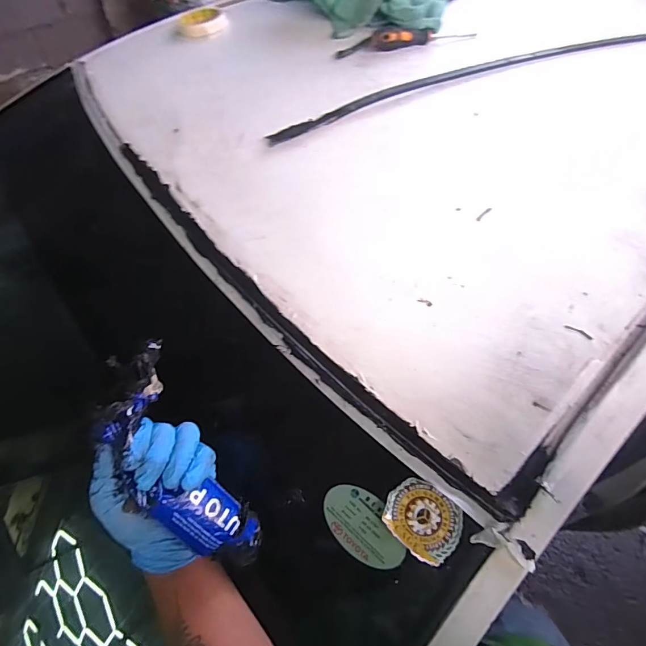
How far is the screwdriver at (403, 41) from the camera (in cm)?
70.3
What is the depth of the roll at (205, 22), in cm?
80.0
